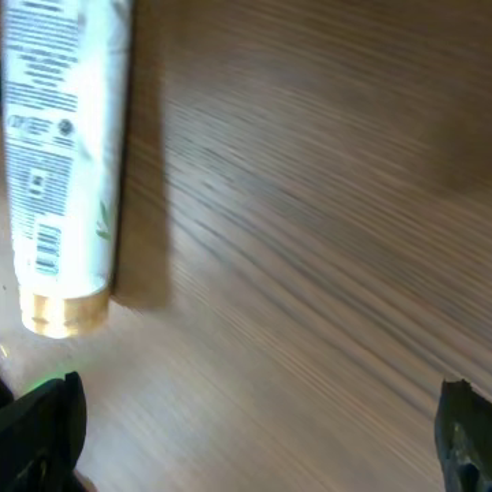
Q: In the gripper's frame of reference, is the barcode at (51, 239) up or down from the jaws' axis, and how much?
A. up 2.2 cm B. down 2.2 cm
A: B
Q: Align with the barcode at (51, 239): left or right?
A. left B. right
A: A
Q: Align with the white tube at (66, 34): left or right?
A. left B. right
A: A
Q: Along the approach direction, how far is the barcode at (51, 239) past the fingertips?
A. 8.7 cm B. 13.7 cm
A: B
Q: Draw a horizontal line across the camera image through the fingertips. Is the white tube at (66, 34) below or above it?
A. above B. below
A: A
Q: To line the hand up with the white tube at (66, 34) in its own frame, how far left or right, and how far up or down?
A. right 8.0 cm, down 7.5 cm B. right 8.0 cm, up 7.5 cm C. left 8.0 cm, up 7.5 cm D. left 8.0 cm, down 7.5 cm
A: C
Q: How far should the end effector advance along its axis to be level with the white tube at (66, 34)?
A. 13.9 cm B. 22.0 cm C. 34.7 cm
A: A
